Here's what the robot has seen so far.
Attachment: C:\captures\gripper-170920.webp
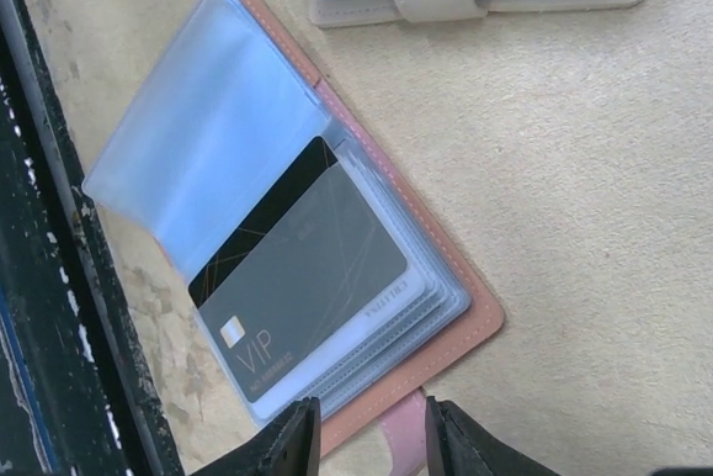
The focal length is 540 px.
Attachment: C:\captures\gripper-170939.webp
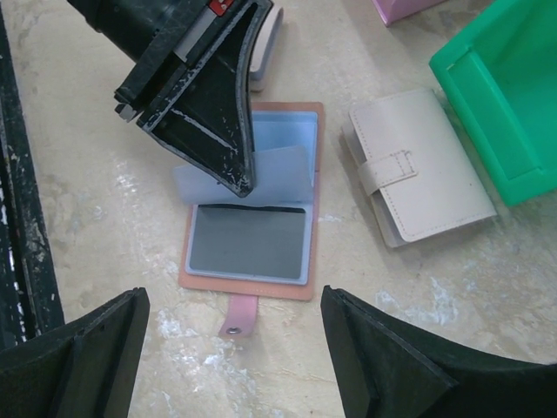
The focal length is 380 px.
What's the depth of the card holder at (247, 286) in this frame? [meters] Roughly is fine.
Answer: about 0.29 m
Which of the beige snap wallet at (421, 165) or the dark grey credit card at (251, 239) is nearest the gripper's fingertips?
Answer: the dark grey credit card
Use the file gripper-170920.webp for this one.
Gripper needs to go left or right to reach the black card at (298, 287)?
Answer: left
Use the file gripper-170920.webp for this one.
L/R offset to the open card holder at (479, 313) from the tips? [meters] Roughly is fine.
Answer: 0.03 m right
